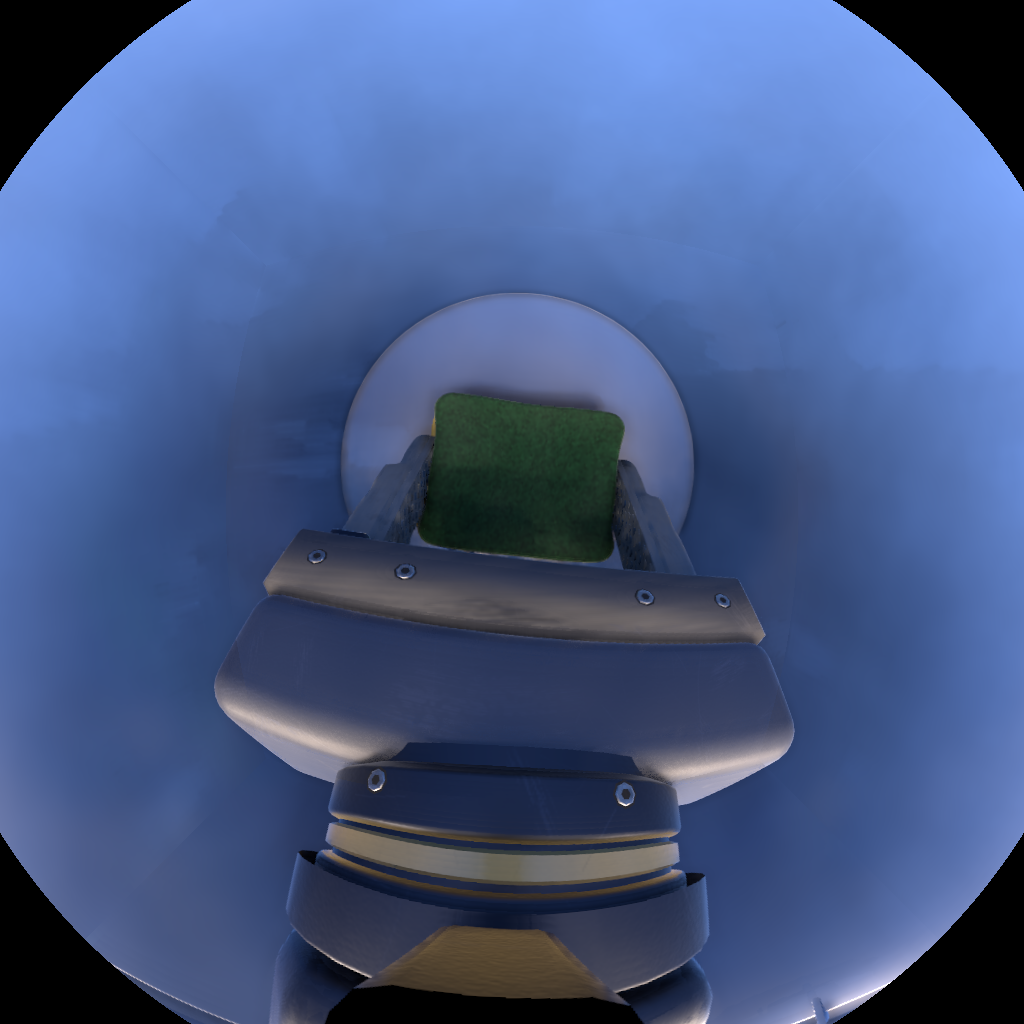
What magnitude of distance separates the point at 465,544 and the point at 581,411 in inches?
2.96

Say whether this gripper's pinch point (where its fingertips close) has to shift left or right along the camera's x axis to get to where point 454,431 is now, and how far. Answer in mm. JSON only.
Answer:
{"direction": "left", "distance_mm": 29}

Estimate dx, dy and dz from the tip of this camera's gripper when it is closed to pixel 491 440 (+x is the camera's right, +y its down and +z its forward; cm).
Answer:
(-1.4, -0.9, -1.2)

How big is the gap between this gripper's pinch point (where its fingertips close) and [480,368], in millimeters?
57

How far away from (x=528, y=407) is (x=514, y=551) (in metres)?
0.062

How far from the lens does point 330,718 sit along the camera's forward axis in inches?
1.72

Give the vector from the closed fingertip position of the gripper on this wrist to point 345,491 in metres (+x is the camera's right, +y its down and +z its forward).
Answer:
(-0.102, 0.009, 0.035)

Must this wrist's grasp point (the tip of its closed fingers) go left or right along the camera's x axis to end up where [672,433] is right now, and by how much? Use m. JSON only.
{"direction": "right", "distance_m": 0.082}

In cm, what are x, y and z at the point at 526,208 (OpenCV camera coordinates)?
(0.4, -9.3, 8.5)

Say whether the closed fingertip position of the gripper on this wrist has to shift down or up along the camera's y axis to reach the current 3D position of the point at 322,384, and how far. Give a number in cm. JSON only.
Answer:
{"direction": "up", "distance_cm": 3.7}

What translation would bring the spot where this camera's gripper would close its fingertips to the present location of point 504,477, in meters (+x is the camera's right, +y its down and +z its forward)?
(-0.009, 0.007, -0.012)

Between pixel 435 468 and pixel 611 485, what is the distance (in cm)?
7.2

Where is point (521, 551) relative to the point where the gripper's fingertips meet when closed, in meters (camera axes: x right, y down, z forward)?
(-0.002, 0.037, -0.013)

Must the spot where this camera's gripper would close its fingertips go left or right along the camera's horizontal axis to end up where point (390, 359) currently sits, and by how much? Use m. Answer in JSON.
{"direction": "left", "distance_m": 0.069}

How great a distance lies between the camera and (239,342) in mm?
82

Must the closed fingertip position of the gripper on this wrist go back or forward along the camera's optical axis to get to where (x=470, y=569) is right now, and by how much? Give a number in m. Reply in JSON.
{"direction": "back", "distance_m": 0.088}

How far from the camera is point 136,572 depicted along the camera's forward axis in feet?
0.224

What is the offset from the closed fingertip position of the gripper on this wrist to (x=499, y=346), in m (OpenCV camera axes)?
(-0.012, -0.062, 0.008)

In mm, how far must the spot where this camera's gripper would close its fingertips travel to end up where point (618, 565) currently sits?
92

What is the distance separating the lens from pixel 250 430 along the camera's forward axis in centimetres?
11.2
